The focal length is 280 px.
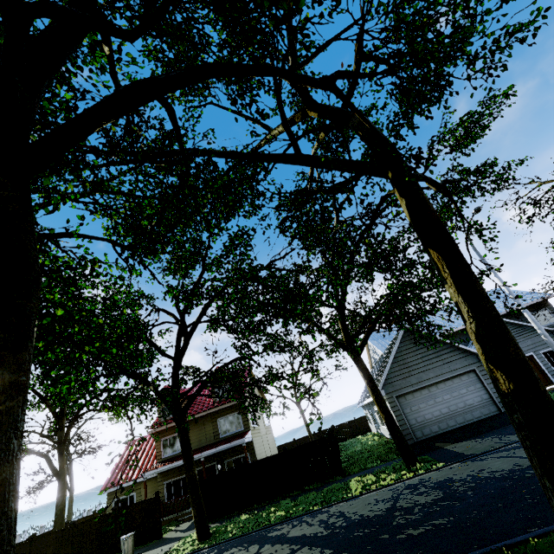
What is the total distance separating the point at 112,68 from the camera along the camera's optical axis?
640 cm

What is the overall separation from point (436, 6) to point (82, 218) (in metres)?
12.0

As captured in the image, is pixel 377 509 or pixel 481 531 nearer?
pixel 481 531

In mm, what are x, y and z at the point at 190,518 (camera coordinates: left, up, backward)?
(5621, -15790, -18078)

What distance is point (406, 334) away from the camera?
18.1 meters

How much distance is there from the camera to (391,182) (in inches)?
295

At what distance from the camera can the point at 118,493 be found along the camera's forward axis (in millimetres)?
22484

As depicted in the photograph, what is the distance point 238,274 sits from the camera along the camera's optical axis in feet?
41.6

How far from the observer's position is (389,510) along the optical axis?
882 centimetres

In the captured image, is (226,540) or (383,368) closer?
(226,540)

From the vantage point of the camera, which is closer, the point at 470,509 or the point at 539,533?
the point at 539,533

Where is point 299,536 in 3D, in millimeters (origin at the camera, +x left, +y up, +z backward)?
(-769, -8687, -9281)

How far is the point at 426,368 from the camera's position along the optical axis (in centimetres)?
1702

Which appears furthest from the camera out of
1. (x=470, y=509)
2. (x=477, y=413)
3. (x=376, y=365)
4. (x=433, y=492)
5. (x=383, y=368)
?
(x=376, y=365)

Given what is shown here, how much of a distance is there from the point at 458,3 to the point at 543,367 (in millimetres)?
23273

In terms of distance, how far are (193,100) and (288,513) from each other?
18.8 m

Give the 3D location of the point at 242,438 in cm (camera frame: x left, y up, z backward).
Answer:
(246, -1161, -1992)

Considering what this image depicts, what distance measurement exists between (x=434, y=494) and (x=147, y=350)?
19821mm

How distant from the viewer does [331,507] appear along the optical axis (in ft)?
36.9

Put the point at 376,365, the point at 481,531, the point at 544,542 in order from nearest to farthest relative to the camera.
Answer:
the point at 544,542, the point at 481,531, the point at 376,365

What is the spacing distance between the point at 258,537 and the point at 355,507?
396 centimetres

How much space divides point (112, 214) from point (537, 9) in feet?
65.4

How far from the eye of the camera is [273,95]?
7.88 metres
